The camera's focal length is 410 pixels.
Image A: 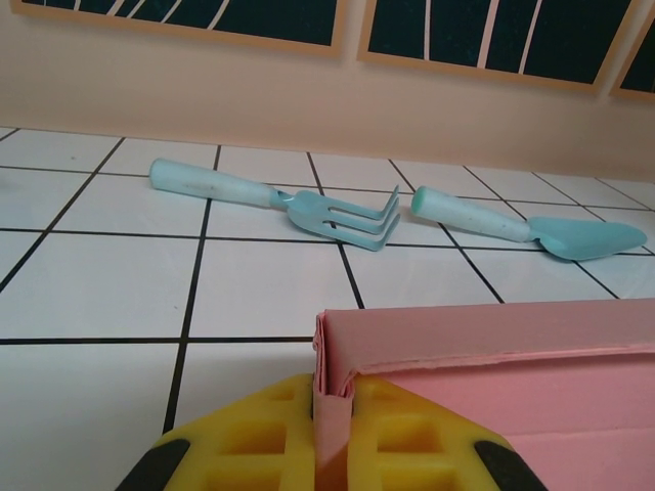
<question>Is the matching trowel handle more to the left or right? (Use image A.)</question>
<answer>right</answer>
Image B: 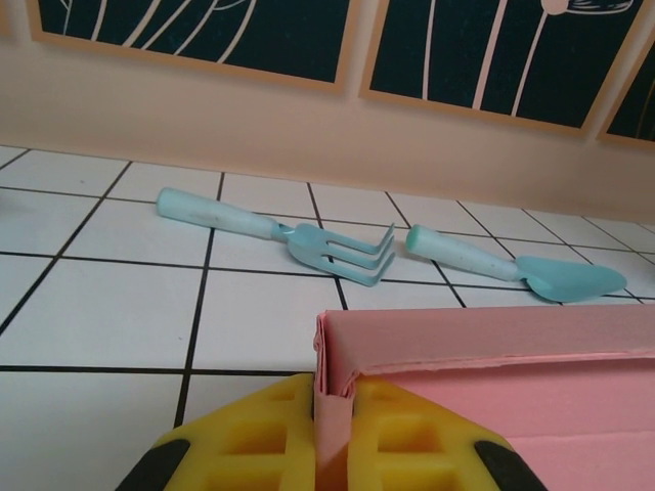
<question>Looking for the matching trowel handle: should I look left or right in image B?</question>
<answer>right</answer>
